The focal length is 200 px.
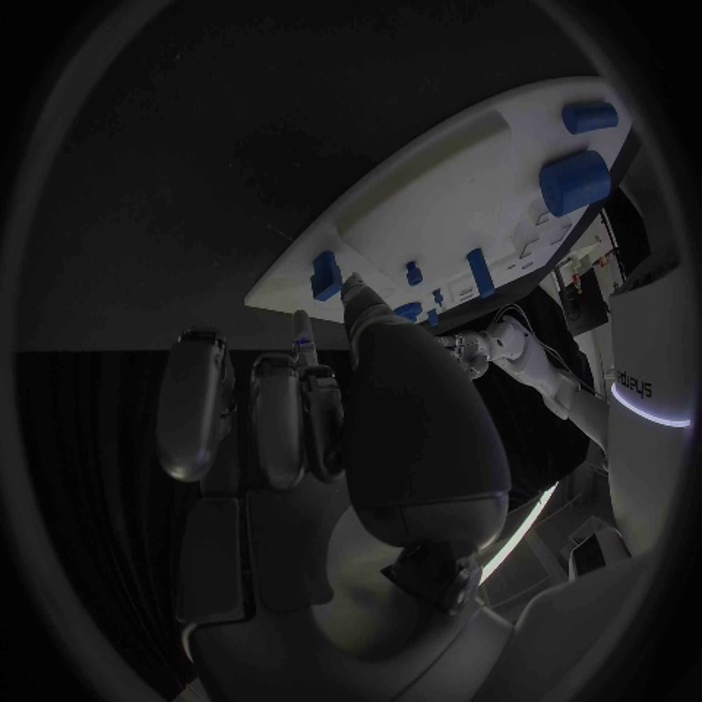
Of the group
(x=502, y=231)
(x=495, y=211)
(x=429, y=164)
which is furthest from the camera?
(x=502, y=231)

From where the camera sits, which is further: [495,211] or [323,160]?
[495,211]

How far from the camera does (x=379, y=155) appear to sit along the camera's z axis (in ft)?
0.289

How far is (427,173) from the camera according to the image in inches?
3.16

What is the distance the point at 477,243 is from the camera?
15.0 centimetres

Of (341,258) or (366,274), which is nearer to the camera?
(341,258)

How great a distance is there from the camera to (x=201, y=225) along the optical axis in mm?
90

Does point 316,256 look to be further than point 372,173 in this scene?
Yes

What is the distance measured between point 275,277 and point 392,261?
9.6 centimetres

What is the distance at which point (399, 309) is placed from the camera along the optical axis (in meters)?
0.301

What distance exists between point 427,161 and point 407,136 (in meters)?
0.017

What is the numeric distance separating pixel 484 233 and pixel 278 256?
0.177 meters

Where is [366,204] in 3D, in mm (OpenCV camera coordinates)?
(11, -67, 100)

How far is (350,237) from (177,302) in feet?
0.516

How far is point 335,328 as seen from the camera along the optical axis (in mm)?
329

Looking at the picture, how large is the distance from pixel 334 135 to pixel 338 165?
1.7 centimetres

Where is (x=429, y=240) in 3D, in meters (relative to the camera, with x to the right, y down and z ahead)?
(0.064, -0.068, 0.134)

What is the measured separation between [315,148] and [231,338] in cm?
23.0

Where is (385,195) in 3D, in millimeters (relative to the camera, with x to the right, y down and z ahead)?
(21, -68, 93)

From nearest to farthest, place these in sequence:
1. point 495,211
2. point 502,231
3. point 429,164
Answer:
point 429,164 < point 495,211 < point 502,231

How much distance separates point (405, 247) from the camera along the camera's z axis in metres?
0.138

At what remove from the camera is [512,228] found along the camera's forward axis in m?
0.154

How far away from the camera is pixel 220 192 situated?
0.260 feet
